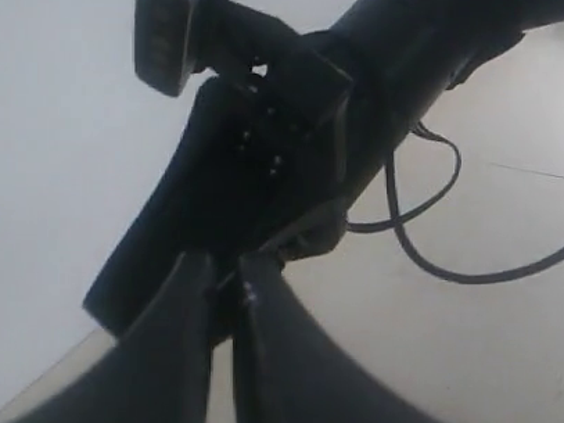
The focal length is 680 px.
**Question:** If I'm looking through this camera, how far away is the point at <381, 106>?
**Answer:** 270 mm.

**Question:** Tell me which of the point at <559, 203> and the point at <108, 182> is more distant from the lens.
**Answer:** The point at <559, 203>.

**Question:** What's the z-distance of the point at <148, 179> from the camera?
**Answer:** 656 mm.

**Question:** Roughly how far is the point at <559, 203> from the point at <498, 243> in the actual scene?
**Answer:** 97 mm.

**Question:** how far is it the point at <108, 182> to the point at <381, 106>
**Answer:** 403 mm.

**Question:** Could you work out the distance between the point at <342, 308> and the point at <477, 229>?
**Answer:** 179 mm.

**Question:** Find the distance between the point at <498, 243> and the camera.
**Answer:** 702 mm.

